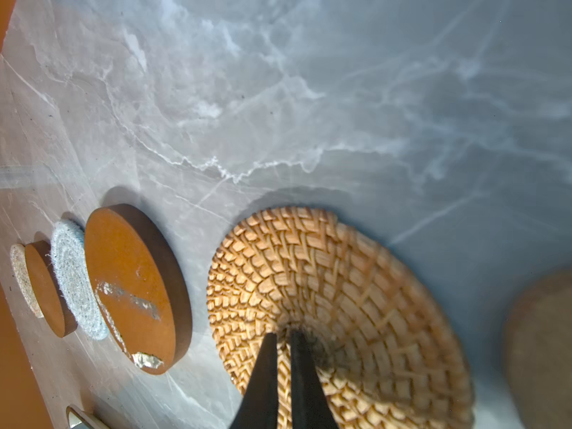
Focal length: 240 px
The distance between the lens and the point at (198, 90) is 10.2 centimeters.
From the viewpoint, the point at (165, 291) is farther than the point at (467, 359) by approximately 6.2 centimeters.
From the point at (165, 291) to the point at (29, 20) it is 22.0 centimeters.
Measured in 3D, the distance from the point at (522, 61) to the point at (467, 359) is 7.1 centimeters.
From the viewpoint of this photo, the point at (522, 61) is 5.0 centimeters away.
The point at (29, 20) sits 17.6 centimeters from the camera.
